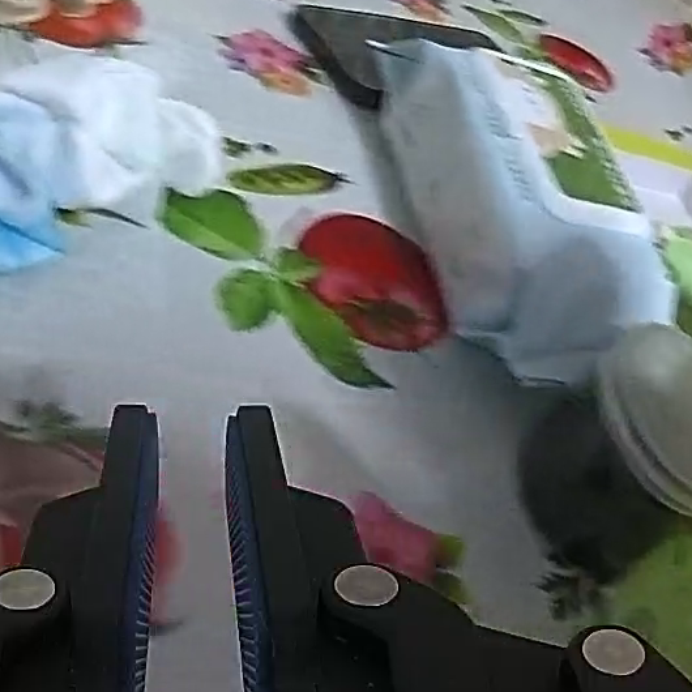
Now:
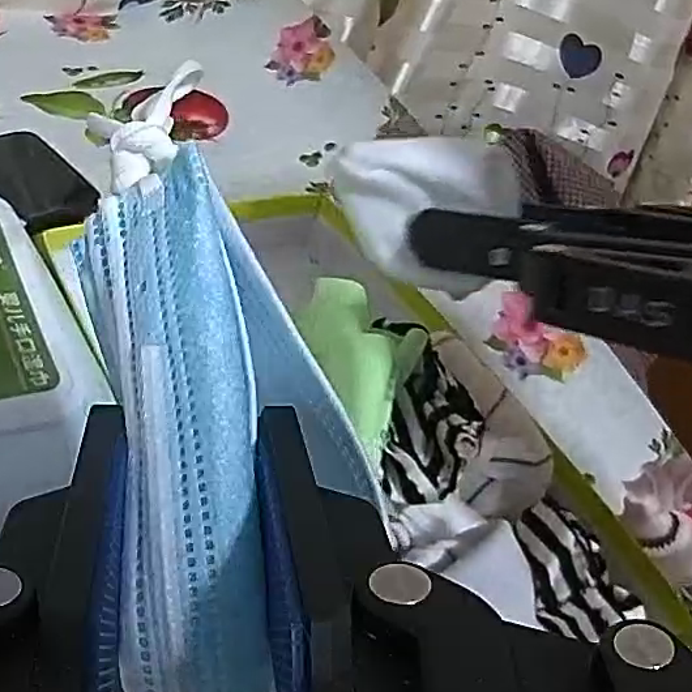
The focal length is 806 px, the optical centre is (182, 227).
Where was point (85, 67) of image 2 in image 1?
[501, 0]
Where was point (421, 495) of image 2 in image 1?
out of view
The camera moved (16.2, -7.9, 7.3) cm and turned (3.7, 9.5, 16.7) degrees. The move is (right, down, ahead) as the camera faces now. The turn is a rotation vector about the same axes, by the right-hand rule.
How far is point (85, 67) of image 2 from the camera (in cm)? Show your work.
Same point in image 1: (501, 0)
Lens distortion: too large to triangulate
Depth ≈ 54.4 cm
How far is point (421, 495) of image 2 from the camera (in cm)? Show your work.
Same point in image 1: out of view, so can't triangulate
Depth ≈ 25.0 cm
